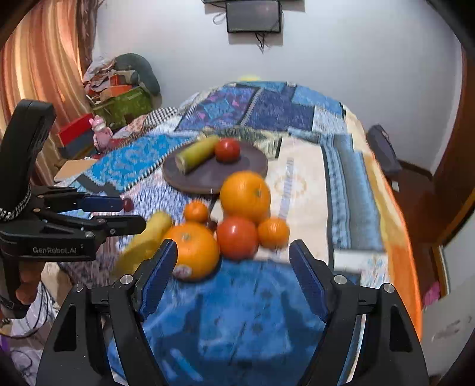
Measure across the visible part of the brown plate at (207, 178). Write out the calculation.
Real size: about 18.6 cm
Edges: (162, 171), (267, 165)
Size in the image = sqrt((267 - 162)^2 + (171 - 165)^2) = 105 px
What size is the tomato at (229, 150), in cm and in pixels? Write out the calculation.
Real size: about 4.8 cm
Edges: (214, 150), (240, 150)
Size in the image = 240 - 214 = 26 px
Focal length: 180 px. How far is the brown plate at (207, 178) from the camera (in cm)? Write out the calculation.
Depth = focal length * real size / size in the image = 180 * 18.6 / 105 = 31.9 cm
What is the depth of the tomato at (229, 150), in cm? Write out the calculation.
Depth = focal length * real size / size in the image = 180 * 4.8 / 26 = 33.2 cm
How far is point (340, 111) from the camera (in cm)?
51.4
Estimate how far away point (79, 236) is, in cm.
8.4
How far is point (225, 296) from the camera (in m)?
0.16
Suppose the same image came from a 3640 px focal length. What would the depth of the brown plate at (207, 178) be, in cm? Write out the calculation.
Depth = focal length * real size / size in the image = 3640 * 18.6 / 105 = 644.8 cm
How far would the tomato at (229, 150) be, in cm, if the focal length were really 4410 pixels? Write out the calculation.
Depth = focal length * real size / size in the image = 4410 * 4.8 / 26 = 814.2 cm
